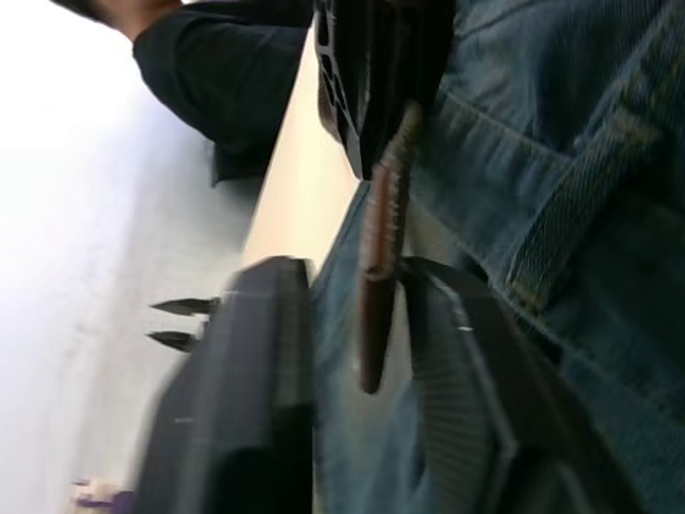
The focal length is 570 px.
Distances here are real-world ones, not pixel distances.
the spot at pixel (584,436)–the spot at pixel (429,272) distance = 3.4 centimetres.
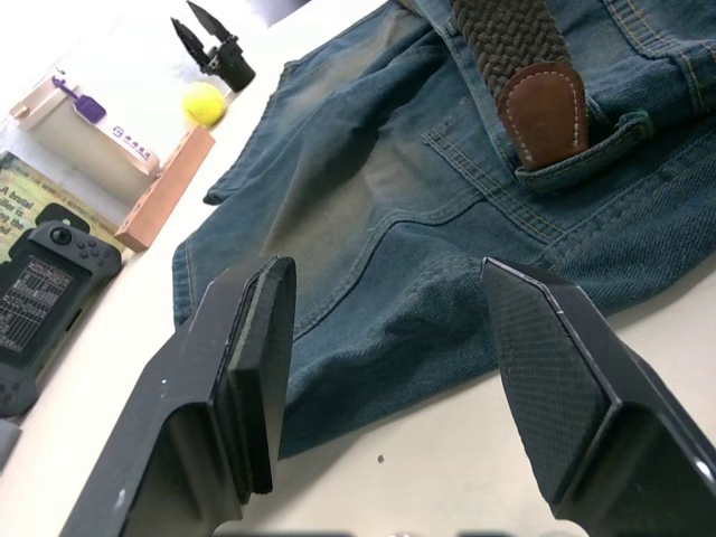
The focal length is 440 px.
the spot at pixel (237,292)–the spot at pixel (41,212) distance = 62.5 centimetres.
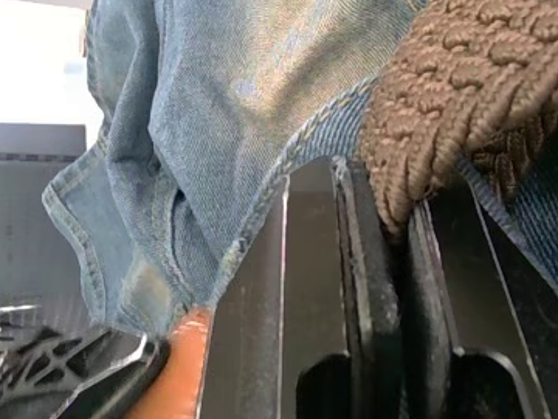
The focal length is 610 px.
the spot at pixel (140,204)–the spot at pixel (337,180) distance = 24.4 centimetres.
